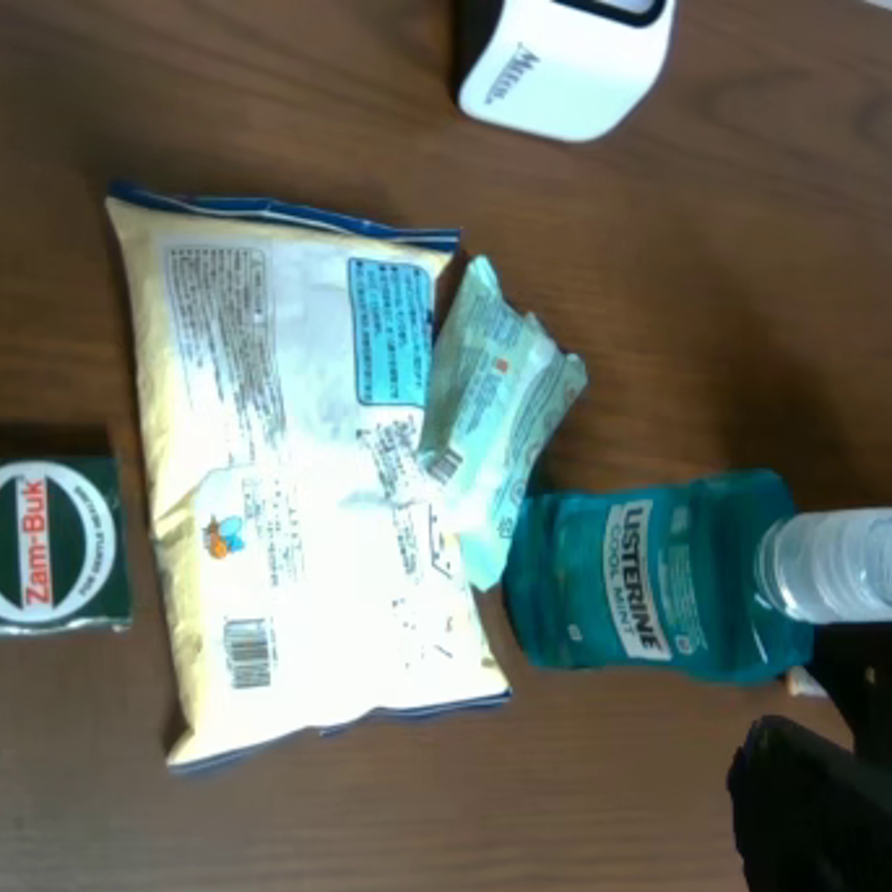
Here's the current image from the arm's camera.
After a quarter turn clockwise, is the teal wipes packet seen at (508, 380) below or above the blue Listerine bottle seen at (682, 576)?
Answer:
above
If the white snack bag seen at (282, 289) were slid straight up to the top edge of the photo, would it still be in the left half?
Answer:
yes
